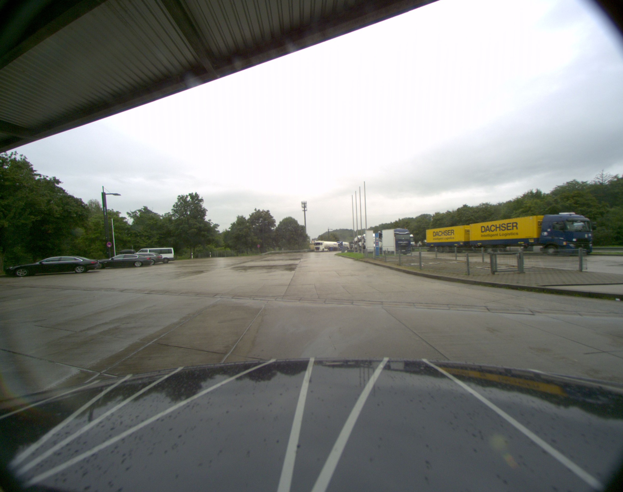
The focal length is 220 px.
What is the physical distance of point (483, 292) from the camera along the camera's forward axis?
733cm

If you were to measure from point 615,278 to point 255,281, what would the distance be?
1405 centimetres

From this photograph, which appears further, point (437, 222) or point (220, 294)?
point (437, 222)

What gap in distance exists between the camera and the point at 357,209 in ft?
111

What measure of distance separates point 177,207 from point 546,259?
164ft

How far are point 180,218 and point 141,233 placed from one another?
699 centimetres

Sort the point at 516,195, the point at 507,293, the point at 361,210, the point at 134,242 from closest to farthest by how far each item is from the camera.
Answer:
the point at 507,293
the point at 361,210
the point at 134,242
the point at 516,195

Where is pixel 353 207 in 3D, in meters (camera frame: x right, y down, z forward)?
(6.87, -6.85, 36.53)

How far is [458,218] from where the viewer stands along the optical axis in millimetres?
50876

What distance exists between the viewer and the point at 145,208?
74.4 m

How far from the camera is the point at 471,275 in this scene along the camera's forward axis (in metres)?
9.37

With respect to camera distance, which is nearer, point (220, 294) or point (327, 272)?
point (220, 294)

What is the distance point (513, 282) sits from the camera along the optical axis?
25.3 ft

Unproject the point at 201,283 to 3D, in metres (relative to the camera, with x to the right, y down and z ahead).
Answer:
(-5.40, 1.70, 10.58)

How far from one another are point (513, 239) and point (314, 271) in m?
23.9

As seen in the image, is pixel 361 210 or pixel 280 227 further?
pixel 280 227

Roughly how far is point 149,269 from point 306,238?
49.2m

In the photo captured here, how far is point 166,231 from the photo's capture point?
41125 millimetres

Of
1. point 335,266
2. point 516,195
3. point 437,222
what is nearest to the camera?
point 335,266

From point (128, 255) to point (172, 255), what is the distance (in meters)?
6.22

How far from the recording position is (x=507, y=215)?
4047 centimetres

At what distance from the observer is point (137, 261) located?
22474 mm

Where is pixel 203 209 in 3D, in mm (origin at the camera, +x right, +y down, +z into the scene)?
(-21964, -7838, 43933)
